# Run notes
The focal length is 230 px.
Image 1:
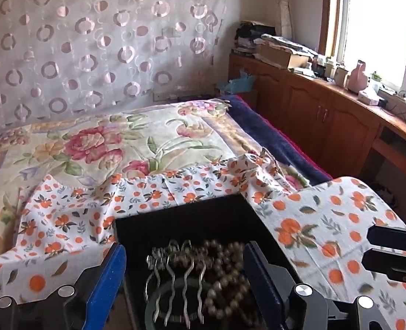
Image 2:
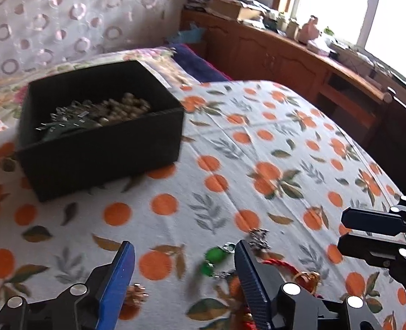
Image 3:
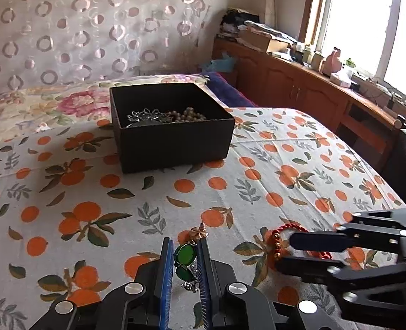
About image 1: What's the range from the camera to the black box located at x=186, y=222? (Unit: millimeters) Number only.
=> 210
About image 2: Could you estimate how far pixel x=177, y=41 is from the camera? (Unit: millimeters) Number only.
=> 1607
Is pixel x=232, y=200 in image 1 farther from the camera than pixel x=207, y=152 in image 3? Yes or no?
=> no
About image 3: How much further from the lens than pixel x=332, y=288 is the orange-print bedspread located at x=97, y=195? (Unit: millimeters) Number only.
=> 86
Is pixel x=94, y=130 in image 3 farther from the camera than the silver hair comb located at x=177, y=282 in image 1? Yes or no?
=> yes
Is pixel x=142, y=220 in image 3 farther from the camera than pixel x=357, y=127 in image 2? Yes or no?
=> no
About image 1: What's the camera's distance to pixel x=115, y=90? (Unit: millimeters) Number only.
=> 1761
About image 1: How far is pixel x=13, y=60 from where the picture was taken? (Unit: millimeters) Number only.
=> 1179
